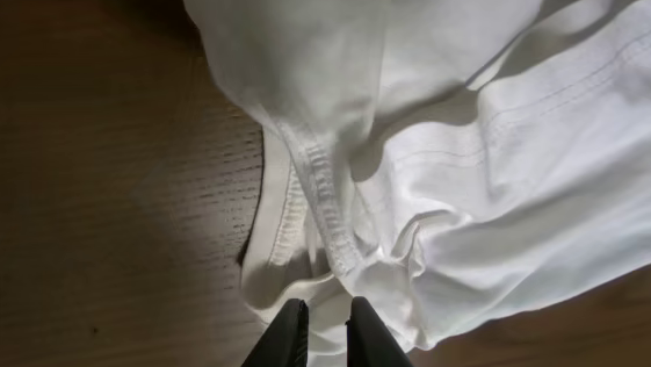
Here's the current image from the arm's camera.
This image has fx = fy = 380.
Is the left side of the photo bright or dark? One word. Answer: Dark
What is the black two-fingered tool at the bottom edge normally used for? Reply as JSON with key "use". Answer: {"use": "gripping objects"}
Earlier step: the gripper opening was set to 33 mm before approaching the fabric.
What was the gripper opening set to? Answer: The gripper opening was set to 33 mm.
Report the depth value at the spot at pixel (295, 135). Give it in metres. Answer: Estimated at 0.129 meters.
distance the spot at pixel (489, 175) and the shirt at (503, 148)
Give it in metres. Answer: That's roughly 0.012 meters.
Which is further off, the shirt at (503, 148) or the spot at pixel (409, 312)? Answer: The farther one is the spot at pixel (409, 312).
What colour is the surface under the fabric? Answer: Dark brown
